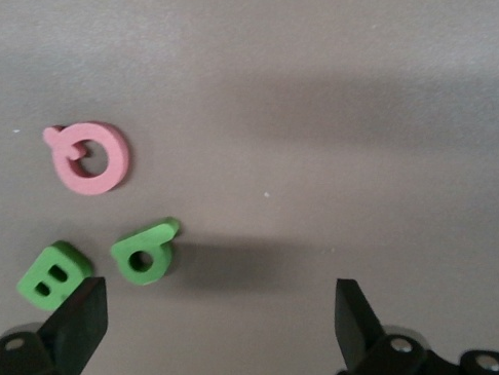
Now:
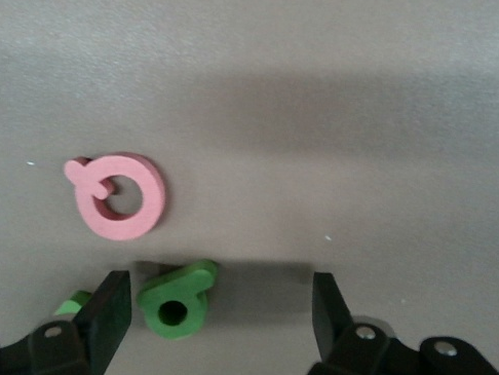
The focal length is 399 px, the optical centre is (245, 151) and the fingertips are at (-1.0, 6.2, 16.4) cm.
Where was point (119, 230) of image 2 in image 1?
[90, 186]
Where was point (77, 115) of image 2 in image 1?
[54, 90]
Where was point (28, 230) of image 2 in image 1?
[14, 188]
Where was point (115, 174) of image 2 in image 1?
[85, 138]
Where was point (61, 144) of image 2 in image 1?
[41, 114]
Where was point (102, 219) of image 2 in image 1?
[75, 177]
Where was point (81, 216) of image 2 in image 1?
[58, 174]
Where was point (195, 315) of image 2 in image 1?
[160, 264]
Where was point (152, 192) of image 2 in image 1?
[116, 154]
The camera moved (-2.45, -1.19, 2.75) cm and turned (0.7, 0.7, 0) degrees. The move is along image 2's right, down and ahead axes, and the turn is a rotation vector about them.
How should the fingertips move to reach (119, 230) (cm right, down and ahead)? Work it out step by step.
Same point in image 1: (90, 186)
Lens distortion: small
With the camera's turn undone = (90, 186) rotated by (-0.7, -0.7, 0) degrees = (84, 191)
Disparity in y = 191 - 230 = -39 px
Pixels from centre = 191 - 151 = 40 px
Depth = (focal length * move down - pixels from centre * move ahead) / disparity = (399 * (-1.19) - 40 * 2.75) / (-39) = (-474.81 - 110) / (-39) = -584.81 / (-39) = 15.0 cm
Right of the camera = (x - centre x) * depth / focal length = (119 - 245) * 15.0 / 399 = -4.7 cm
Down from the camera = (y - centre y) * depth / focal length = (230 - 151) * 15.0 / 399 = 3.0 cm
Offset = (right, down, depth) - fingertips = (-4.7, 3.0, 15.0) - (-1.0, 6.2, 16.4) = (-3.7, -3.2, -1.4) cm
Would closing now pinch that exact spot? no
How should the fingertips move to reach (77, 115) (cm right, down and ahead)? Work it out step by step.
Same point in image 1: (54, 90)
Lens distortion: small
With the camera's turn undone = (54, 90) rotated by (-0.7, -0.7, 0) degrees = (48, 95)
Disparity in x = 48 - 77 = -29 px
Pixels from centre = 48 - 245 = -197 px
Depth = (focal length * move right - pixels from centre * move ahead) / disparity = (399 * (-2.45) - (-197) * 2.75) / (-29) = (-977.55 - (-541.75)) / (-29) = -435.8 / (-29) = 15.0 cm
Right of the camera = (x - centre x) * depth / focal length = (77 - 245) * 15.0 / 399 = -6.3 cm
Down from the camera = (y - centre y) * depth / focal length = (115 - 151) * 15.0 / 399 = -1.4 cm
Offset = (right, down, depth) - fingertips = (-6.3, -1.4, 15.0) - (-1.0, 6.2, 16.4) = (-5.3, -7.6, -1.4) cm
Would closing now pinch that exact spot? no
